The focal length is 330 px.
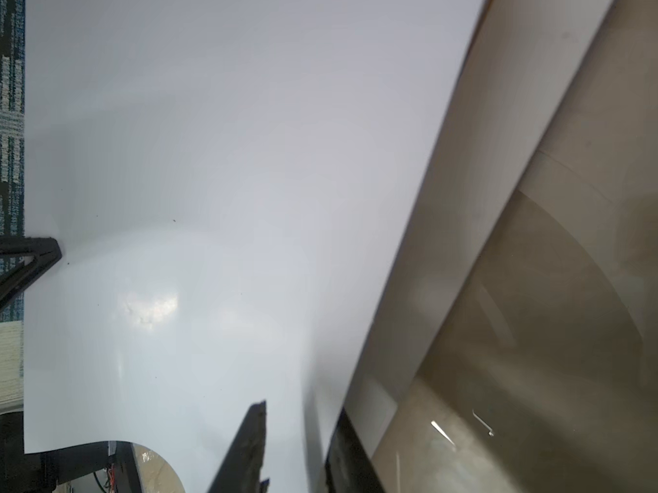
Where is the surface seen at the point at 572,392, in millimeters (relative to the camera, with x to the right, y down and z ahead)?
(58, 33, 86)

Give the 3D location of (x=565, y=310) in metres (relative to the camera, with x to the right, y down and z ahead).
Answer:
(0.057, 0.015, 0.087)

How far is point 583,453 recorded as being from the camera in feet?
0.28

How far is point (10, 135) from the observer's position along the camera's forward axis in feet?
1.44

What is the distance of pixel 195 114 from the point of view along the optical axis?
126 mm

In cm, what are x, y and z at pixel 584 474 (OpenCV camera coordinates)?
(5.9, 5.0, 8.5)

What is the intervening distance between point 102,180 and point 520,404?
22.6 cm

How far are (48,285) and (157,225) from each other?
0.14 m

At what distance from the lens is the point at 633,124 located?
7.8 centimetres

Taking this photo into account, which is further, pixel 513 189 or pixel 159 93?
pixel 159 93

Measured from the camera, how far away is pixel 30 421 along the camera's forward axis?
9.48 inches

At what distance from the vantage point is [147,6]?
13.6cm

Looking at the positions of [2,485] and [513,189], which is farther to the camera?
[2,485]

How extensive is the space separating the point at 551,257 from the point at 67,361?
0.985 ft

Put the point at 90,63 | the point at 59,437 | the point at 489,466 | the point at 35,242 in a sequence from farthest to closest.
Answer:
the point at 59,437 → the point at 35,242 → the point at 90,63 → the point at 489,466

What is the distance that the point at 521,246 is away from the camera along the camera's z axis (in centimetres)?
9.3

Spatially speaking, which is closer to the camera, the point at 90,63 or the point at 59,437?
the point at 90,63

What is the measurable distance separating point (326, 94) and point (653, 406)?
3.81 inches

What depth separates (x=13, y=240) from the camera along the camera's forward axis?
187 millimetres

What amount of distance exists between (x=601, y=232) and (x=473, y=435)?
6.2cm

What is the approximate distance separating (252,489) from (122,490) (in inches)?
17.26

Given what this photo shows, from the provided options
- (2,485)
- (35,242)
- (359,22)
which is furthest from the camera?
(2,485)

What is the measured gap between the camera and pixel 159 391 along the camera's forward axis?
182mm
